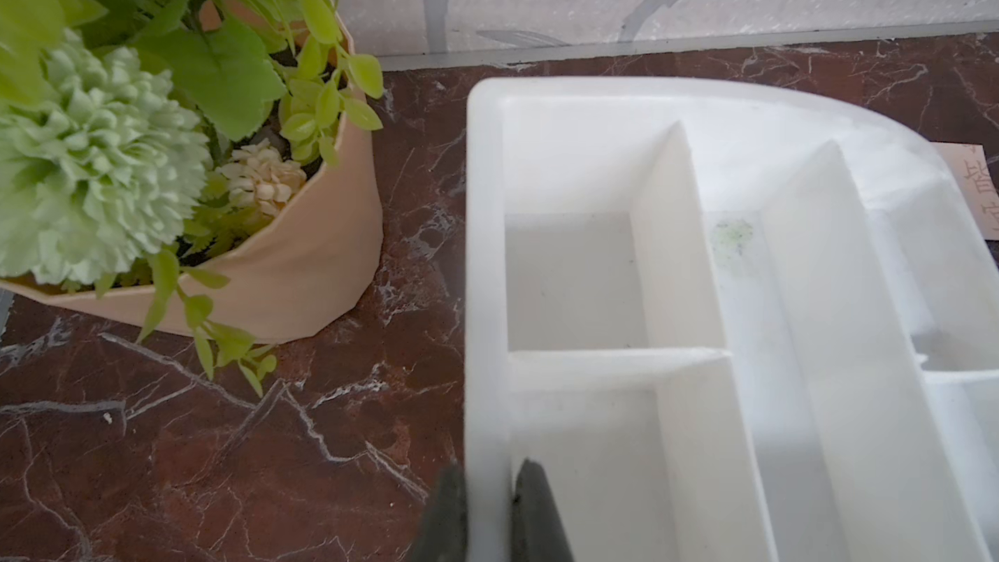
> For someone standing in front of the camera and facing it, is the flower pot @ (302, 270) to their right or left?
right
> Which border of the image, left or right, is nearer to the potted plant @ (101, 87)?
left
